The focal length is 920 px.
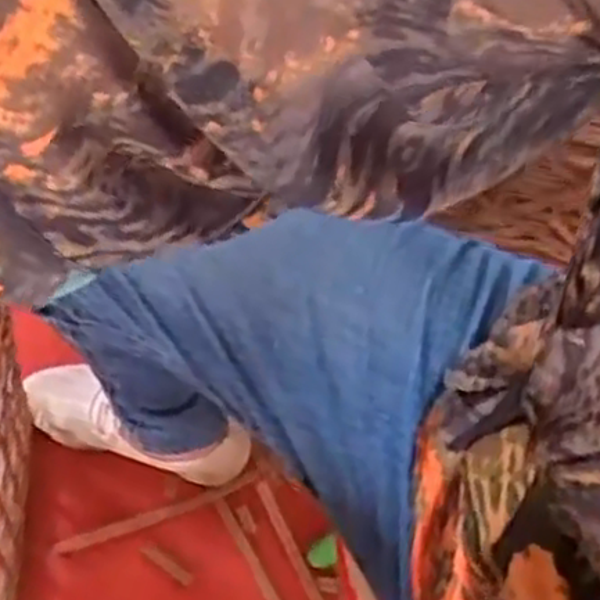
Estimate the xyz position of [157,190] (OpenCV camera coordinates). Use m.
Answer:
(-0.044, -0.034, 0.277)

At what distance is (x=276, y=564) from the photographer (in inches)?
37.04

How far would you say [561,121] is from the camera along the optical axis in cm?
30.2

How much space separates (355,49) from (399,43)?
11 millimetres

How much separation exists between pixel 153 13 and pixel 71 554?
31.77 inches

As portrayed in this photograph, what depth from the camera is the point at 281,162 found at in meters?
0.252

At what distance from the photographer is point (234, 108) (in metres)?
0.239

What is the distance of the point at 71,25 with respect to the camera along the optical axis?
0.718ft

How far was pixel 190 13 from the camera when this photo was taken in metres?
0.223

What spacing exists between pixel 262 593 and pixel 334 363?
0.480 m

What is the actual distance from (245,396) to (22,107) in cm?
35.0

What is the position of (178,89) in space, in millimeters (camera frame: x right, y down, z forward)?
(-32, -55, 234)

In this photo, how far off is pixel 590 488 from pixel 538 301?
0.905 ft

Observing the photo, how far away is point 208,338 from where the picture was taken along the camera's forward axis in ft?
1.753

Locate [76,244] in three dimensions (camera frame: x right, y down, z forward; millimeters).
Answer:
(-63, -16, 254)

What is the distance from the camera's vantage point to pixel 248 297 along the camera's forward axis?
514mm

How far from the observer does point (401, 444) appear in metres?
0.527
